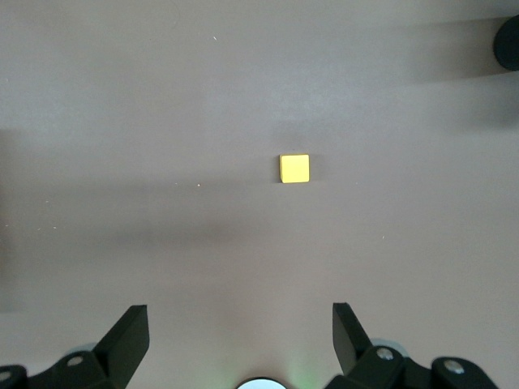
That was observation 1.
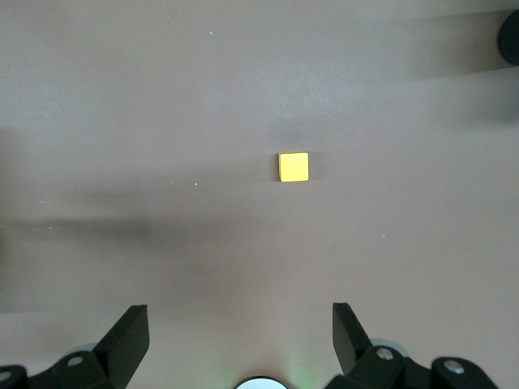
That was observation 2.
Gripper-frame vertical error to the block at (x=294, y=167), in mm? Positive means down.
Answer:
-64
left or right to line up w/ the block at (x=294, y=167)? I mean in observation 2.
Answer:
right
